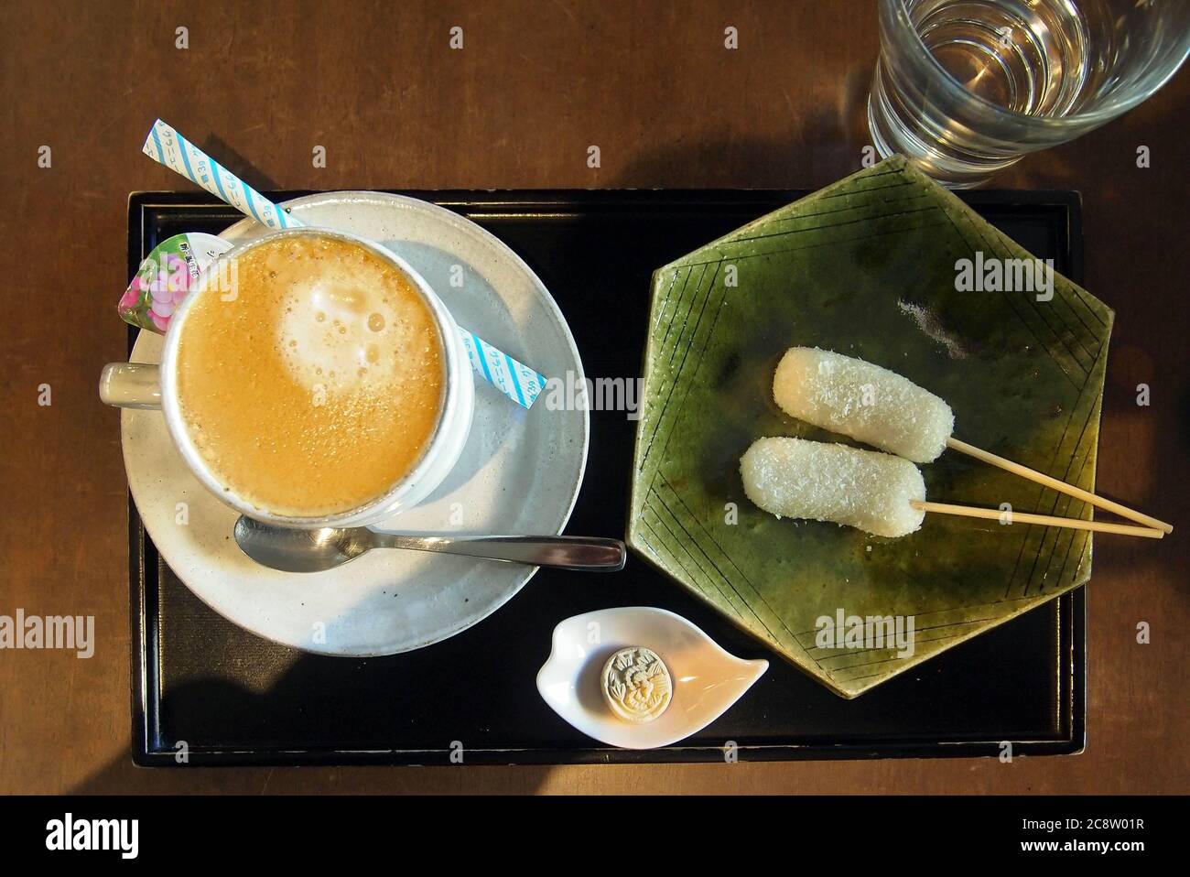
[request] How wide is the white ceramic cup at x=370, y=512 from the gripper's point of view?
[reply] 0.084 m
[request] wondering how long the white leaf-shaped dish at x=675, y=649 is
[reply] 0.072 m
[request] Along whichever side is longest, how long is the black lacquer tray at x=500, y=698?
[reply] 0.334 m
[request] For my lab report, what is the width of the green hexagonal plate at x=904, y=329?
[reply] 0.154 m
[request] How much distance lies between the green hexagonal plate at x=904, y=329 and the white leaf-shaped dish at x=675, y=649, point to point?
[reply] 0.136 m
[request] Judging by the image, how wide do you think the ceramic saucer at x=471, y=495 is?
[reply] 0.143 m
